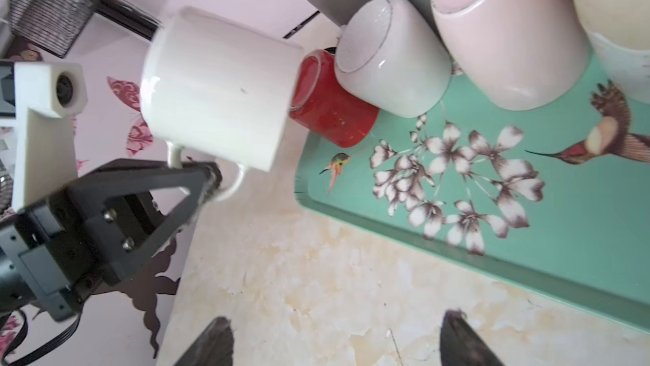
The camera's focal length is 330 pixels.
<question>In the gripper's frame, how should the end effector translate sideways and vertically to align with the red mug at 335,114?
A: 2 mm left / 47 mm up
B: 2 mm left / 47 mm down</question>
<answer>B: 2 mm left / 47 mm down</answer>
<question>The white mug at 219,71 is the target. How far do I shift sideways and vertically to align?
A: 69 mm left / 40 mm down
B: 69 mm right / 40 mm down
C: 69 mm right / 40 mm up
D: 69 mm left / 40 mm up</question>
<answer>D: 69 mm left / 40 mm up</answer>
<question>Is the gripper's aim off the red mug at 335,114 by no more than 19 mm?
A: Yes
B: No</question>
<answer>B: No</answer>
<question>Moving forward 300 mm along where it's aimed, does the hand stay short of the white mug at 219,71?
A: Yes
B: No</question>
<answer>B: No</answer>
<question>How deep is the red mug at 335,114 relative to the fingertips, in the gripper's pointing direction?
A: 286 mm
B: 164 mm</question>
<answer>A: 286 mm</answer>
